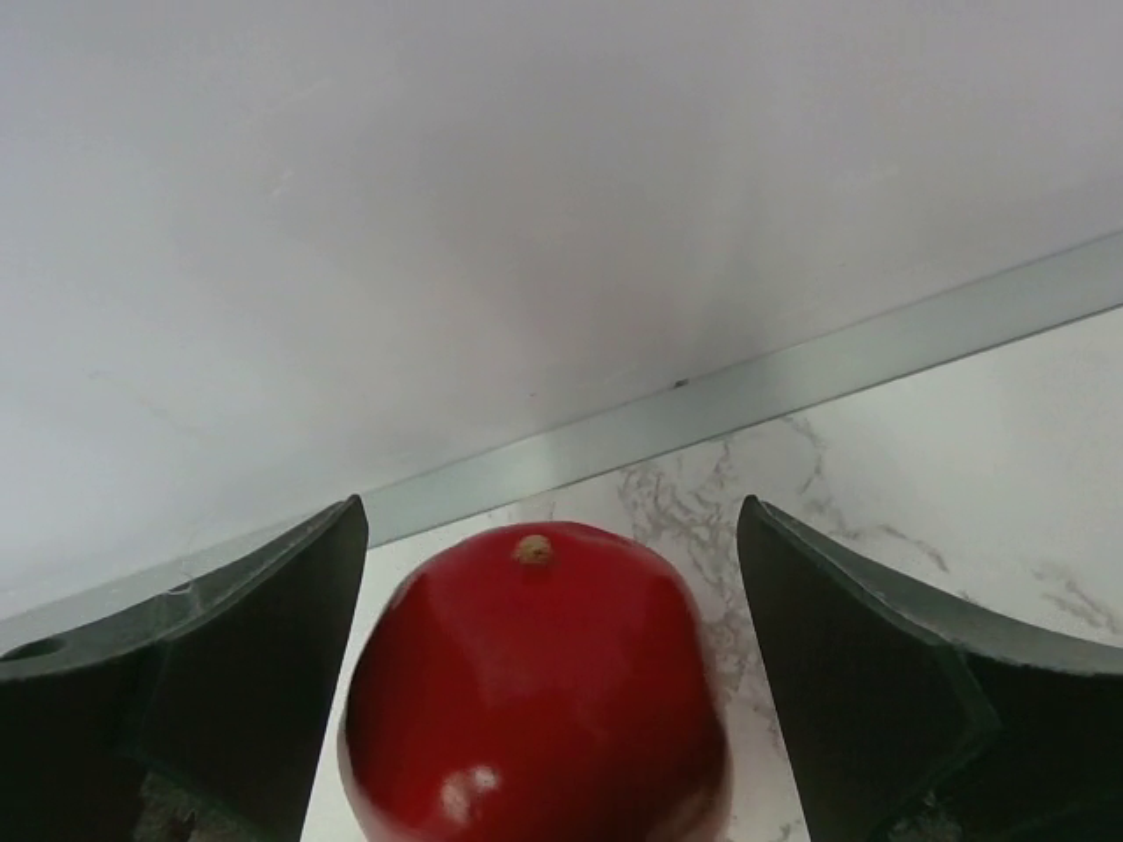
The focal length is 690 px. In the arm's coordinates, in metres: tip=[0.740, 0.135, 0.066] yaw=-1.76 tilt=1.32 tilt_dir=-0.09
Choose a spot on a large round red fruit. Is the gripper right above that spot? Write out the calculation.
Large round red fruit: at (532, 702)
Where the gripper would land: (609, 563)
Offset right in the picture ~ 0.011 m, ignoring height (the point only appears left of the landing spot because of the viewpoint)
Offset up in the picture ~ -0.040 m
Picture right, in the arm's axes = (cos(yaw), sin(yaw)) = (cos(-1.76), sin(-1.76)) = (-0.188, -0.982)
Picture up, in the arm's axes = (-sin(yaw), cos(yaw)) = (0.982, -0.188)
Move = offset right * picture right + offset up * picture up = 0.011 * (-0.188, -0.982) + (-0.040) * (0.982, -0.188) = (-0.041, -0.003) m
Goal = tip + move = (0.740, 0.135) + (-0.041, -0.003) = (0.699, 0.132) m
Distance to move = sqrt((-0.041)**2 + (-0.003)**2) = 0.041 m
Lined up (within 0.02 m)? 0.041 >= 0.02, so no
